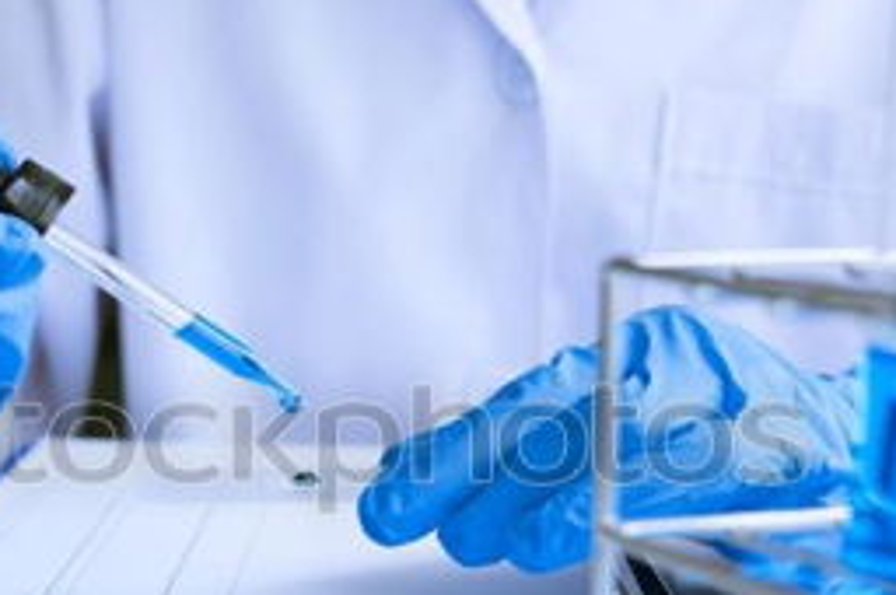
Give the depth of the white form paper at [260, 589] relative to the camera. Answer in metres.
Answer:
about 0.759 meters
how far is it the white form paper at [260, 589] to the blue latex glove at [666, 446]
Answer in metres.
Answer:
about 0.103 meters
